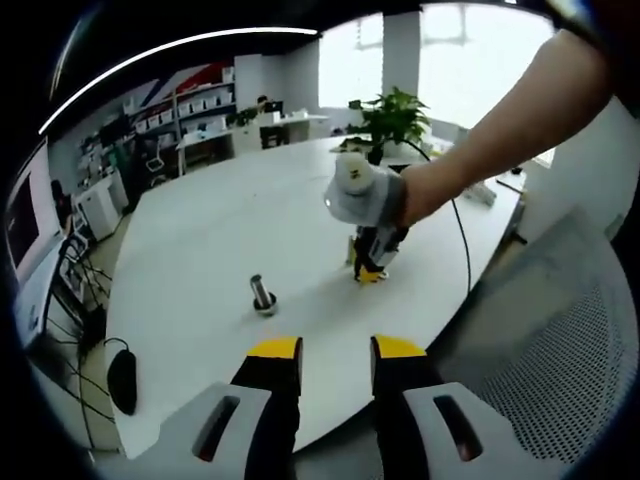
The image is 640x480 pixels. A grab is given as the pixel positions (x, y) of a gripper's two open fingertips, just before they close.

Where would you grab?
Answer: [[248, 299], [274, 289]]

